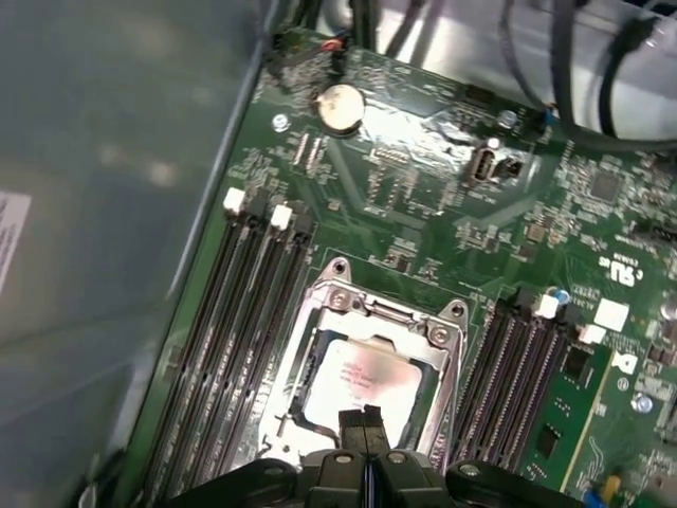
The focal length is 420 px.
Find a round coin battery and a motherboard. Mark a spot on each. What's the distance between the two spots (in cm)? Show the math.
Round coin battery: at (341, 104), depth ~ 18.1 cm
Motherboard: at (423, 180), depth ~ 18.7 cm
Offset across the image ~ 4.9 cm
Depth offset = 18.7 - 18.1 = 0.6 cm
Total distance = sqrt(offset across the image**2 + depth offset**2) = sqrt(4.9**2 + 0.6**2) = 4.9 cm
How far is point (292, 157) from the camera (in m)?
0.188
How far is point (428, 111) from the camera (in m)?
0.187
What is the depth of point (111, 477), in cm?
18.5
